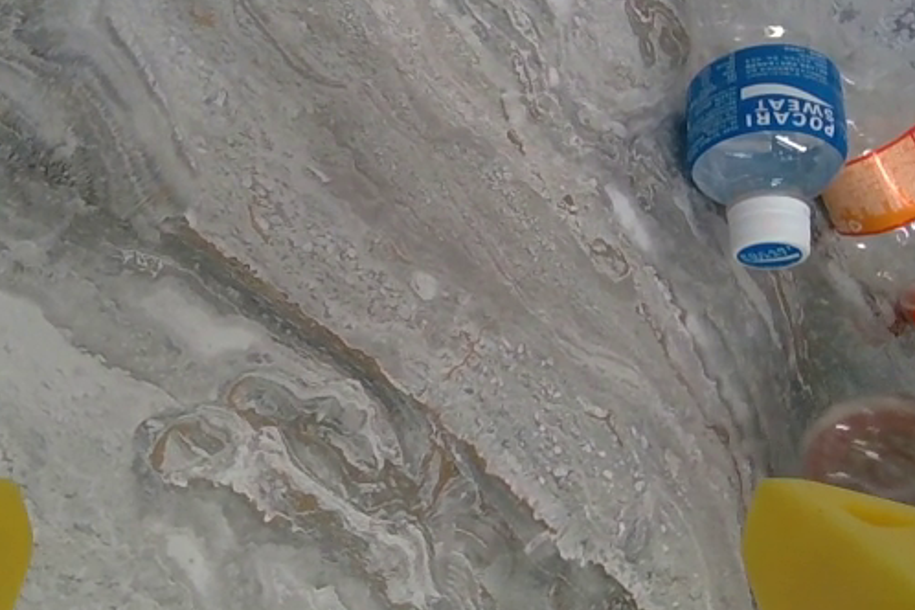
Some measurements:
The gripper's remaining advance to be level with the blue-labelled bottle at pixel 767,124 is 22.2 centimeters.
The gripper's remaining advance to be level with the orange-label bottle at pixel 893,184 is 26.1 centimeters.
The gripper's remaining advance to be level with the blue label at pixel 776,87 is 23.3 centimeters.
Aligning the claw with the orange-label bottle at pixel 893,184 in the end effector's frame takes 24.8 centimeters right and 5.0 centimeters down.
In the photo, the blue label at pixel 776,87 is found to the right of the gripper.
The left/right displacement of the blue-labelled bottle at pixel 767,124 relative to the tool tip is 15.8 centimeters right.
